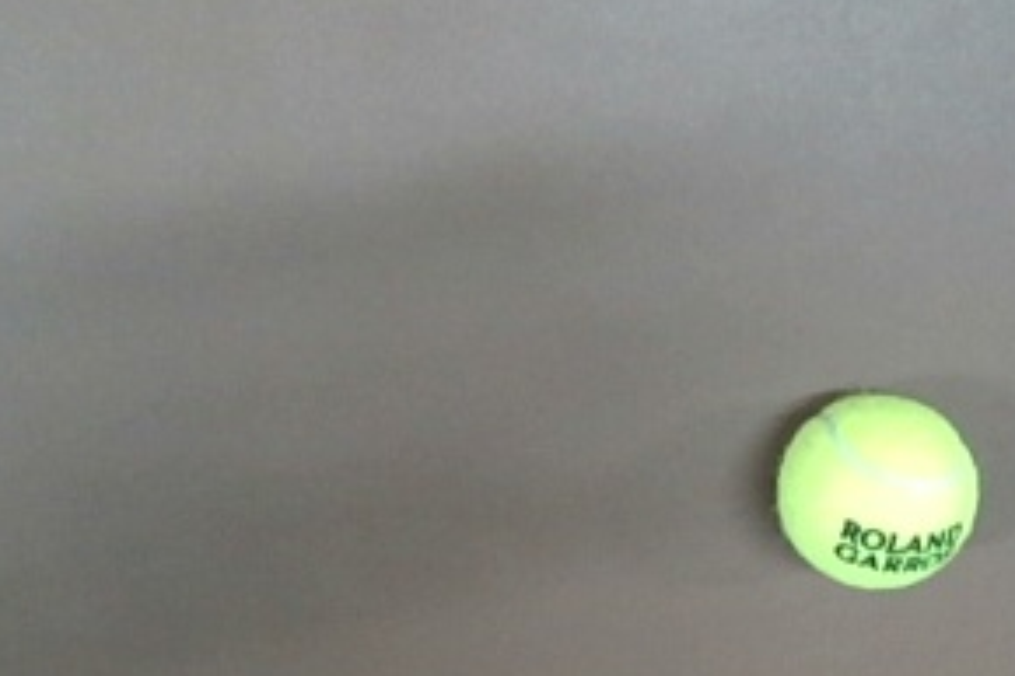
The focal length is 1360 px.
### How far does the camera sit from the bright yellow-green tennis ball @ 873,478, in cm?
44.0 cm

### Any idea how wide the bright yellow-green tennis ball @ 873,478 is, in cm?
6.5 cm

